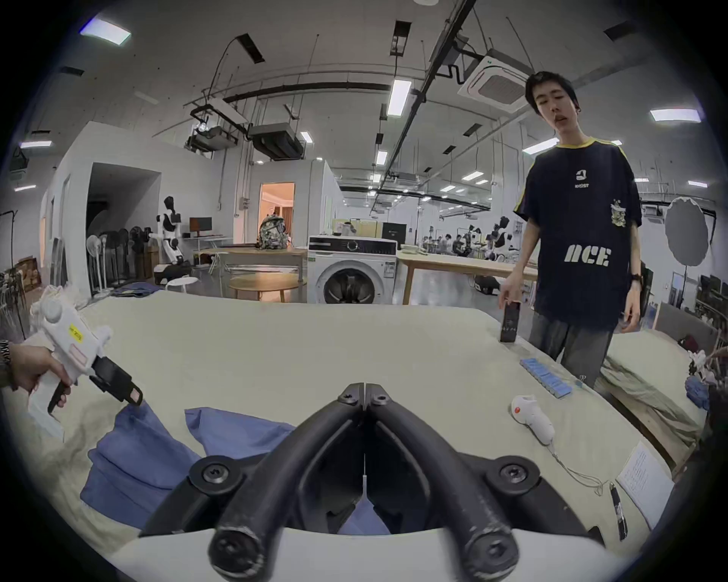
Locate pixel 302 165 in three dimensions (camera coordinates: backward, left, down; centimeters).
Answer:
(-559.7, 185.5, -376.1)

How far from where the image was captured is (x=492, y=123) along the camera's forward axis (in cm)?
481.2

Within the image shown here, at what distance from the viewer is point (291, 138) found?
4.487m

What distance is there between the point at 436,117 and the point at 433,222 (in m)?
3.889

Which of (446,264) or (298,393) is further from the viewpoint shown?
(446,264)

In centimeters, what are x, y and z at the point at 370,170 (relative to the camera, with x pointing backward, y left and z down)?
(-749.9, -24.6, -467.2)

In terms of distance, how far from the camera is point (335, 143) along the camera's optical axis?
22.991ft

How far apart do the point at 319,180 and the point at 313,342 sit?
20.729ft

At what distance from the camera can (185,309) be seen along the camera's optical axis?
2.301ft

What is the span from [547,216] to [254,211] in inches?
274.81

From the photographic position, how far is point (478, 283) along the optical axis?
390.4cm

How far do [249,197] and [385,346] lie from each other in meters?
6.948

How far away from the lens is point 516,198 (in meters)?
5.023

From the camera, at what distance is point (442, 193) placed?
768.2cm

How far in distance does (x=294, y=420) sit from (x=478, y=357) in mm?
520

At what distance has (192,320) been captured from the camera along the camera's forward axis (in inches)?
24.62

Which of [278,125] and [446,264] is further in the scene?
[278,125]

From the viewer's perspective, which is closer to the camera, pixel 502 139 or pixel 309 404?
pixel 309 404

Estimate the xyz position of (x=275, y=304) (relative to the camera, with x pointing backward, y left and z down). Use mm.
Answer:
(-896, 391, 60)

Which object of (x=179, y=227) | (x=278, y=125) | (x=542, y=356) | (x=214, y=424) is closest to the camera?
(x=214, y=424)

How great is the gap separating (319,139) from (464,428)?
9217mm

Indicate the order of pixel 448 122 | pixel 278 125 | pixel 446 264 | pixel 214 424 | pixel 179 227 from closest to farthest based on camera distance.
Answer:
pixel 214 424
pixel 446 264
pixel 179 227
pixel 278 125
pixel 448 122

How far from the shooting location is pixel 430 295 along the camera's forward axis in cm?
370.7
